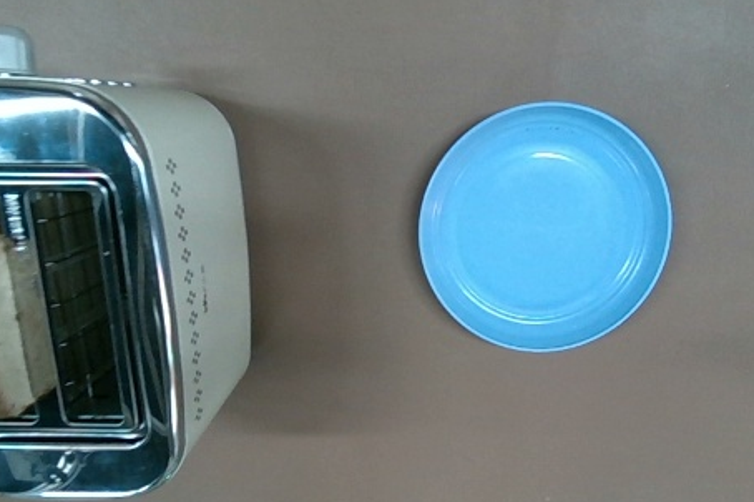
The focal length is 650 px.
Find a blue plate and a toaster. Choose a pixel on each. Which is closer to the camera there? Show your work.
Blue plate: at (547, 206), depth ≈ 51.7 cm
Toaster: at (105, 182), depth ≈ 34.1 cm
Comparison: 34.1 < 51.7
Answer: toaster
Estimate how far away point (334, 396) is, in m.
0.578
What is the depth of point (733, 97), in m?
0.501
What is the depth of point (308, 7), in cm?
48.3
